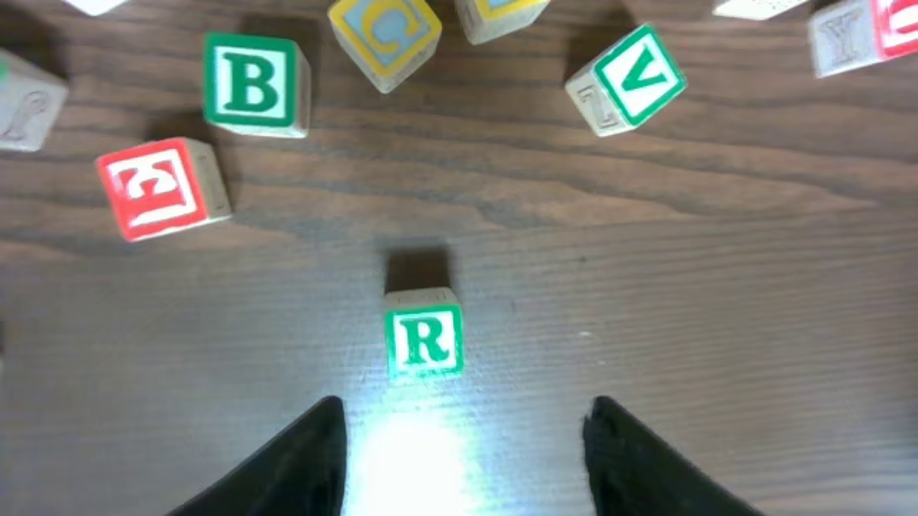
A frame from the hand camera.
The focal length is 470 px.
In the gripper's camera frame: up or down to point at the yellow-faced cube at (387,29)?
Up
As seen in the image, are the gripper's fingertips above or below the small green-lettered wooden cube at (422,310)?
Below
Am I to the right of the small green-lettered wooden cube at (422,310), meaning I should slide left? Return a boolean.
True
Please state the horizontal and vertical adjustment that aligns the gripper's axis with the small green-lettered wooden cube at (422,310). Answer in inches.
Left 0.6 inches and down 1.0 inches
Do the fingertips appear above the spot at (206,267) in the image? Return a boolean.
False
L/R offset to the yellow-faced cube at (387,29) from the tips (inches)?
Left 1.0 inches
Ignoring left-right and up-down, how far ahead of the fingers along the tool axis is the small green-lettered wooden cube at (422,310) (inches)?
3.3 inches
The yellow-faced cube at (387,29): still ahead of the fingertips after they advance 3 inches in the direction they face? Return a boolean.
True
